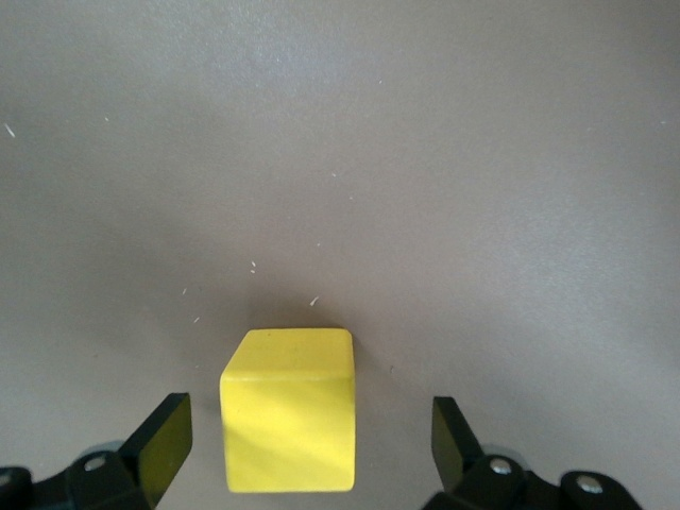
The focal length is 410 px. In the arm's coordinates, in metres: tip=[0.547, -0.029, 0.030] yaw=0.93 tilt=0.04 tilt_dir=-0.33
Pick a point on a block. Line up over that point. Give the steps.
Block: pixel (287, 410)
Where the gripper would land: (315, 406)
Offset right in the image: about -0.009 m
Offset up in the image: about 0.007 m
Image right, in the arm's axes = (cos(yaw), sin(yaw)) = (cos(0.93), sin(0.93)) = (0.598, 0.802)
Image up, in the arm's axes = (-sin(yaw), cos(yaw)) = (-0.802, 0.598)
Move = offset right * image right + offset up * image up = -0.009 * (0.598, 0.802) + 0.007 * (-0.802, 0.598) = (-0.011, -0.003) m
New position = tip + move = (0.547, -0.029) + (-0.011, -0.003) = (0.536, -0.032) m
Distance to move = sqrt((-0.011)^2 + (-0.003)^2) = 0.011 m
Lined up already (within 0.02 m)? 0.011 < 0.02, so yes
